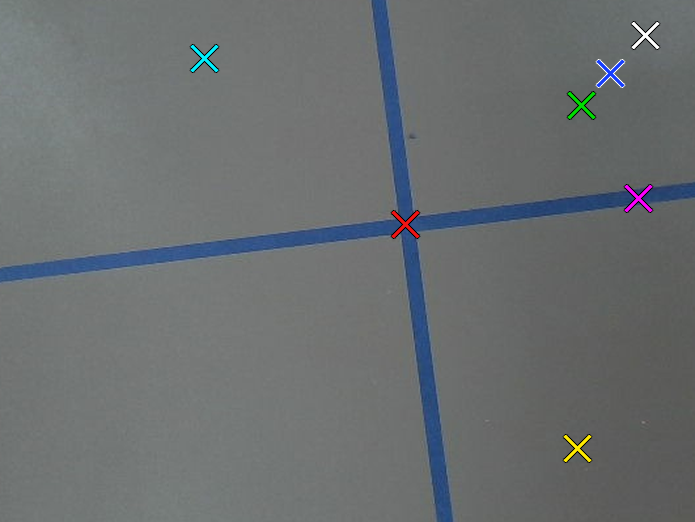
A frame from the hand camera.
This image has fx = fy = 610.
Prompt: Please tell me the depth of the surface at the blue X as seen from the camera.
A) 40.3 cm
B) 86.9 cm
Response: A)

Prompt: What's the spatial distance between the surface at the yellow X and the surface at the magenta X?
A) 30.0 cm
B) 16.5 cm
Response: B)

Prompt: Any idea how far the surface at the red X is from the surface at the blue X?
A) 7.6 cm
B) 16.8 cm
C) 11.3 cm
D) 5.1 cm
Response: B)

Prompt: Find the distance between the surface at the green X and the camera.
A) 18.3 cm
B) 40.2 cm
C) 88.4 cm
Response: B)

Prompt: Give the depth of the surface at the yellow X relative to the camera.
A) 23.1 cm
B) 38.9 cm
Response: B)

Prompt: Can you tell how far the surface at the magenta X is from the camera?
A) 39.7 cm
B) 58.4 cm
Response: A)

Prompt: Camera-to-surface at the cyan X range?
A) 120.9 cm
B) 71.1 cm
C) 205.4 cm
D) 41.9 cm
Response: D)

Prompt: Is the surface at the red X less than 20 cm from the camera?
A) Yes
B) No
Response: B)

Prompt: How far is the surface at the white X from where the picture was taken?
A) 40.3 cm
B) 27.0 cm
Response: A)

